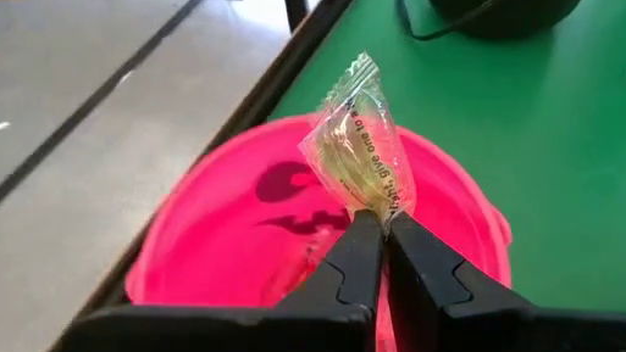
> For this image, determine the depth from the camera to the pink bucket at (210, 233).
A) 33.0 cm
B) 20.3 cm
B) 20.3 cm
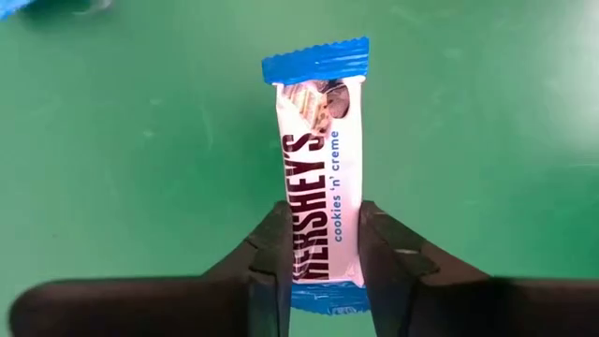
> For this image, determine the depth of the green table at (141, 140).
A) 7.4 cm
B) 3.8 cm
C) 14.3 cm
C) 14.3 cm
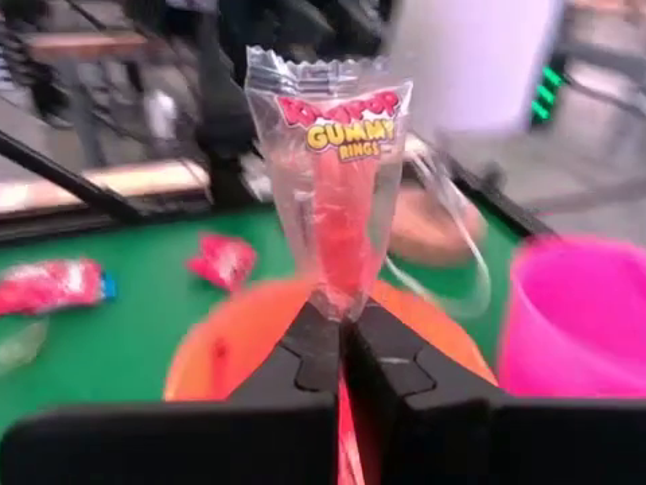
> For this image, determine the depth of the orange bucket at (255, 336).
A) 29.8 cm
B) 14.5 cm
A) 29.8 cm
